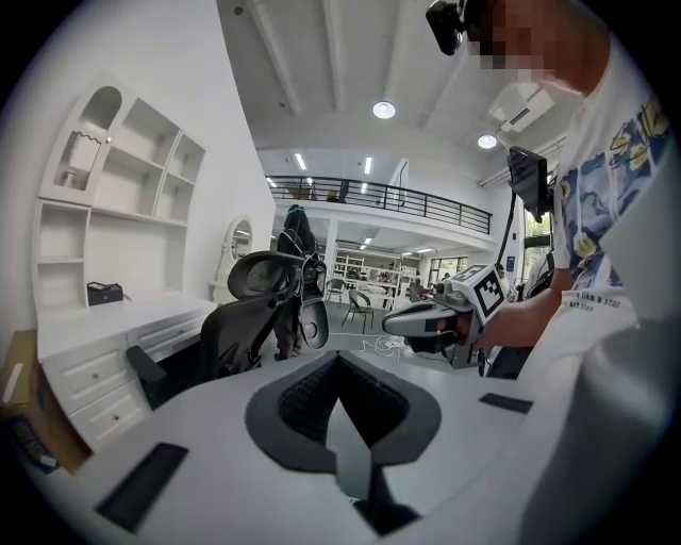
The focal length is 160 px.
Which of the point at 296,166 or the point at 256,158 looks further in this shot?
the point at 296,166

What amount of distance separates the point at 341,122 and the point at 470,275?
6.425m

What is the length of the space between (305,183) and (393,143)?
3.260m

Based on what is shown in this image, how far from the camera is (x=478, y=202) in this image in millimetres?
4522

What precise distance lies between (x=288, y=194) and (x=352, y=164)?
123.49 inches

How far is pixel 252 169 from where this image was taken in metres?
1.806

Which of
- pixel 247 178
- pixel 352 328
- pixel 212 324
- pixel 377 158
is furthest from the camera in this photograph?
pixel 377 158

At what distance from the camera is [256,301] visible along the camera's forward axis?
437 millimetres

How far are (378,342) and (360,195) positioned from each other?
13.817 ft

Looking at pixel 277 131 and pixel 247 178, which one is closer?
pixel 247 178

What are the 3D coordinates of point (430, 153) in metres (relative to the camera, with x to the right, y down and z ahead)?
(3.142, -4.075, 4.327)

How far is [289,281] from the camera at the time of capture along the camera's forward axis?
0.540 metres

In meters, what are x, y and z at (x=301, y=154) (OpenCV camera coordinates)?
(-1.459, -4.609, 5.388)

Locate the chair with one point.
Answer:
(247, 319)

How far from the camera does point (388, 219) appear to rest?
4.291 m

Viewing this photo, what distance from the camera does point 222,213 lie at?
1.464m

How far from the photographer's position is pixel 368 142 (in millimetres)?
4461

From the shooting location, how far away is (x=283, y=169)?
245.91 inches
